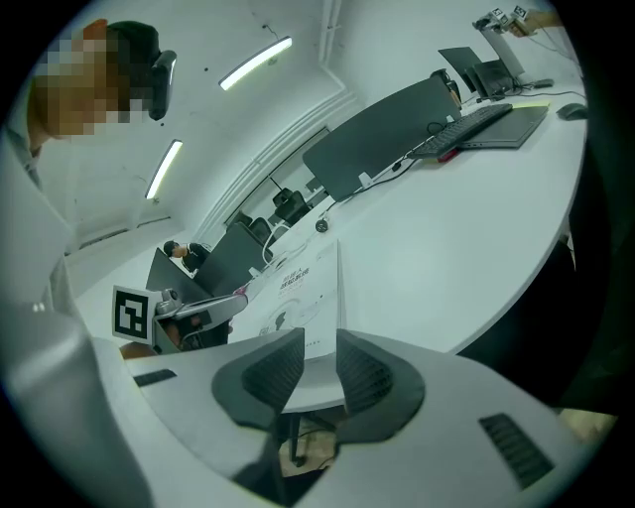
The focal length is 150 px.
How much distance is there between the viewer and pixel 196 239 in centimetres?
326.6

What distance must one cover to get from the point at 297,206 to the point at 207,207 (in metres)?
2.349

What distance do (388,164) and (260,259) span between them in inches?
27.45

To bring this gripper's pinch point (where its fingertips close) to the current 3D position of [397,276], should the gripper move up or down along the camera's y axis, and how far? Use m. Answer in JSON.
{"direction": "up", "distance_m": 0.027}

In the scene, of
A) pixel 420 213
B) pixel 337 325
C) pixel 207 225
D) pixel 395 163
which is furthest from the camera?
pixel 207 225

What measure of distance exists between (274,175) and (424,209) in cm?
382.6

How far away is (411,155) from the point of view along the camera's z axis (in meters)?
0.345

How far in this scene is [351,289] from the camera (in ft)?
0.679

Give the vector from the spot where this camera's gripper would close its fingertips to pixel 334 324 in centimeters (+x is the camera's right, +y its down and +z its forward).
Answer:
(2.3, 2.3, 4.7)

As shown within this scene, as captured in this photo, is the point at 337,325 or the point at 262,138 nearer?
the point at 337,325

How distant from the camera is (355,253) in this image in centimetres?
26.9

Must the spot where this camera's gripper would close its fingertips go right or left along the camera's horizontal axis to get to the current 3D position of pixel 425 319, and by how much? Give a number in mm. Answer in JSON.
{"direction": "right", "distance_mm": 99}

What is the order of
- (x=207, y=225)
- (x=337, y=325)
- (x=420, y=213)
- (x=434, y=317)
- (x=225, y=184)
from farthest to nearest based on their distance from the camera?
(x=207, y=225), (x=225, y=184), (x=420, y=213), (x=337, y=325), (x=434, y=317)

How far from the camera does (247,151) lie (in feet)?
8.395

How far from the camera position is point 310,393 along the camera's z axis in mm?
126

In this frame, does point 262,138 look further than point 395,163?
Yes

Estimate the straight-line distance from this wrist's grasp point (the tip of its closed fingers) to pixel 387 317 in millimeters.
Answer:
82

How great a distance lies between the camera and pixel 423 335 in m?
0.101

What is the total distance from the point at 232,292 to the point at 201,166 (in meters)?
3.482

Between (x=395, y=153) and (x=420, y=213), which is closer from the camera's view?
(x=420, y=213)

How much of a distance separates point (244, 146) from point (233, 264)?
3122 millimetres

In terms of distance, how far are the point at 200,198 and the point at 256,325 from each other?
154.77 inches

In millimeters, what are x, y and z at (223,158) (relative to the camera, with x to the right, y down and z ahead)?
(-2026, -2041, 2541)

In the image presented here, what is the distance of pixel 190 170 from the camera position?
2.486m

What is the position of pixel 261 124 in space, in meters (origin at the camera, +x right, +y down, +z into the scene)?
(-1.171, -2.624, 2.356)

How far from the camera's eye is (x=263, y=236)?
137.1 centimetres

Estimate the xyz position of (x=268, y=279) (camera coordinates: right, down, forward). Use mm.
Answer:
(-194, 94, 549)
